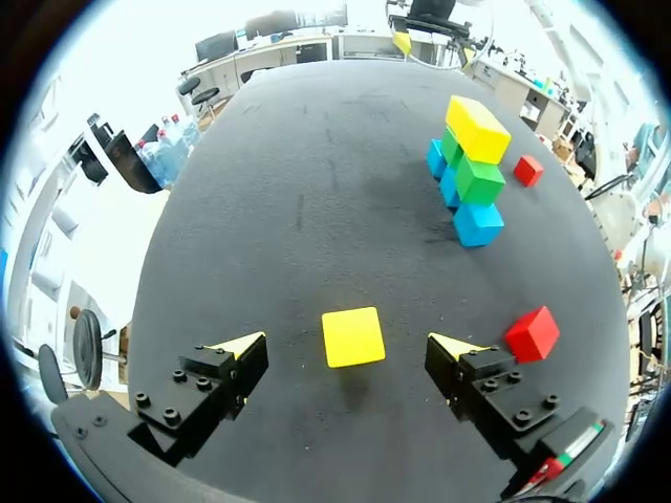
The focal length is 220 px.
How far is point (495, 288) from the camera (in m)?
0.15
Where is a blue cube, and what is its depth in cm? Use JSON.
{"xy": [478, 224], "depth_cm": 14.6}
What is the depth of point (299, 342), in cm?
13.7
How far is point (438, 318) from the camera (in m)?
0.14
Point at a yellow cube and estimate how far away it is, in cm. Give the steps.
Location: (352, 332)
Edges: (325, 341), (381, 333)
Apparent size = √((381 − 325)² + (341 − 333)²) = 57 px
Actual size ≈ 3.0 cm
Distance = focal length × actual size / apparent size = 220 × 3.0 / 57 = 11.6 cm
